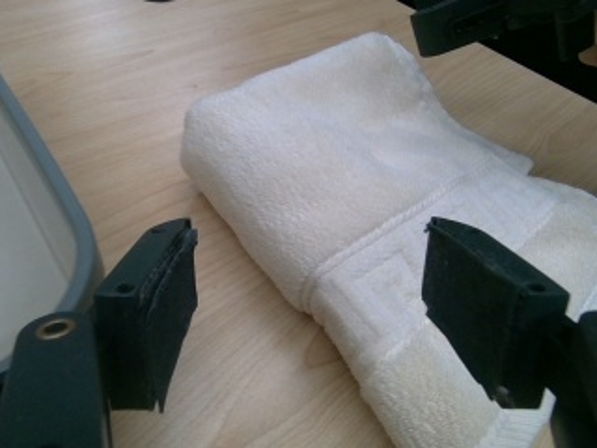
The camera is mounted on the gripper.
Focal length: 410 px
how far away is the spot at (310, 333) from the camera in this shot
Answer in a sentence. Along the camera's viewing axis, the spot at (310, 333) is 198 millimeters out.
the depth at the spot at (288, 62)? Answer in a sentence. The distance from the camera to the spot at (288, 62) is 359 millimeters.
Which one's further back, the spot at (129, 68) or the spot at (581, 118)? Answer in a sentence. Comparing the spot at (129, 68) with the spot at (581, 118), the object at greater depth is the spot at (581, 118).
